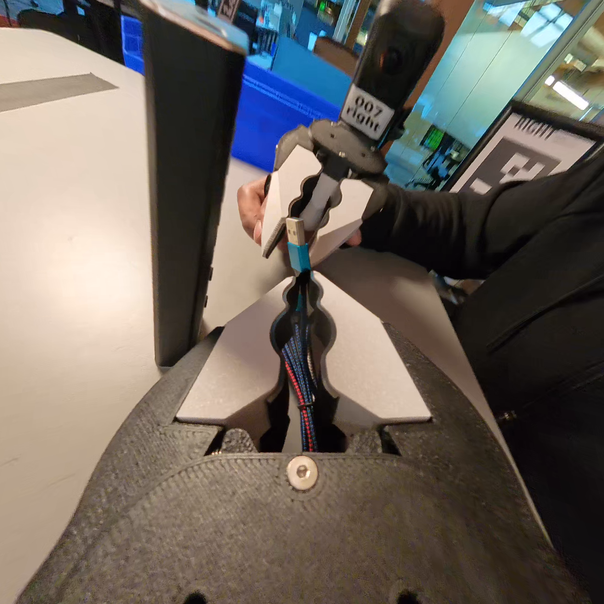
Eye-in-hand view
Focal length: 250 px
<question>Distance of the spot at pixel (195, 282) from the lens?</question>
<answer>Its depth is about 4.6 in.</answer>
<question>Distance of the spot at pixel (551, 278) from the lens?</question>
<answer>Its depth is about 11.1 in.</answer>
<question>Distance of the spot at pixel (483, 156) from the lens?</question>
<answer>Its depth is about 25.1 in.</answer>
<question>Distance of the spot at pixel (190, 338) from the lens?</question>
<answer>Its depth is about 5.8 in.</answer>
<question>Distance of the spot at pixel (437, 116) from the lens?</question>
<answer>Its depth is about 138.0 in.</answer>
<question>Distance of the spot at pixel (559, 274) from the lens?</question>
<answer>Its depth is about 10.9 in.</answer>
